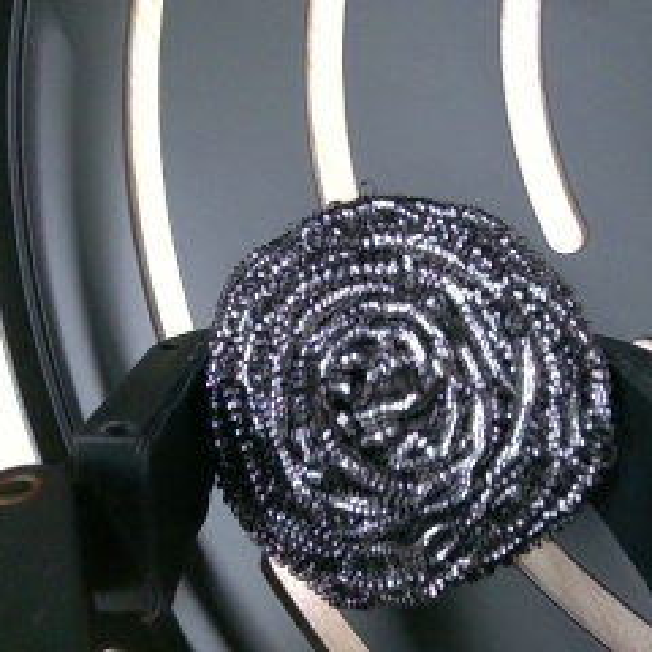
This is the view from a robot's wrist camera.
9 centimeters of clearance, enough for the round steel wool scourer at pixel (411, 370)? Yes.
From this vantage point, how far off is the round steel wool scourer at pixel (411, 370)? Around 6.4 centimeters.
